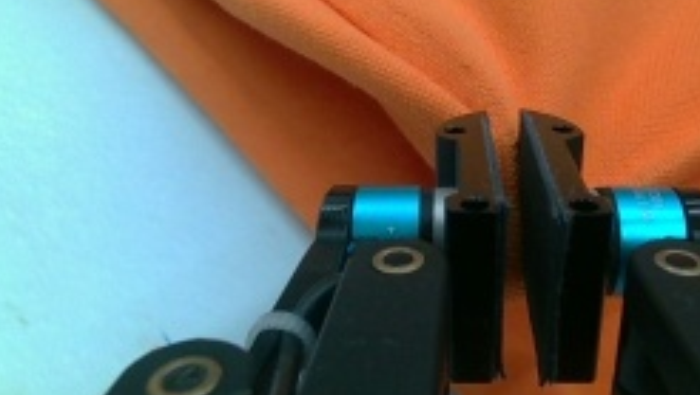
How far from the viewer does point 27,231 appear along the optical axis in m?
0.148

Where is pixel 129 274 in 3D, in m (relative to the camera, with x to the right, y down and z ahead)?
(-0.046, 0.016, 0.141)

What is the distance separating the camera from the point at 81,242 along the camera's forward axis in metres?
0.146

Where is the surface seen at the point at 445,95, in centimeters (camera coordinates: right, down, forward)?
(1.8, -1.9, 11.3)

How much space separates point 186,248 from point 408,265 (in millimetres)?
82

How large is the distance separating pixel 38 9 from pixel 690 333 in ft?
0.620

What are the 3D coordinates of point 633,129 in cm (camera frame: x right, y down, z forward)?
(5.7, -1.4, 11.7)

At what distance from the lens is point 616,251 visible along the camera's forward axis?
0.251 ft

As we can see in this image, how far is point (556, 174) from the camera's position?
3.18 inches

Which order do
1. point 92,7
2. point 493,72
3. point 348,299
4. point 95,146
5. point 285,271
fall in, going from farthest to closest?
point 92,7
point 95,146
point 285,271
point 493,72
point 348,299

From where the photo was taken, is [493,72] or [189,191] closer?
[493,72]

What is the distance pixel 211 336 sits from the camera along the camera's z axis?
0.133 m

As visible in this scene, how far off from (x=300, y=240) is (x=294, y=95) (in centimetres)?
3.4

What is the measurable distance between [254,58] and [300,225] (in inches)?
1.78

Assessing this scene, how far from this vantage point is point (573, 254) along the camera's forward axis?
0.075 m

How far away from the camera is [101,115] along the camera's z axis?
0.165m

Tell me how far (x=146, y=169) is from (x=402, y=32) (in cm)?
7.2

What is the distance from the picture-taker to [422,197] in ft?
0.281

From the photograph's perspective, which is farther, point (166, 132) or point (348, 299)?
point (166, 132)

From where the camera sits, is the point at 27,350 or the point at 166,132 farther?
the point at 166,132

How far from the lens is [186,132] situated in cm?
16.0

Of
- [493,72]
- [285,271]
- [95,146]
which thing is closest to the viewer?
[493,72]
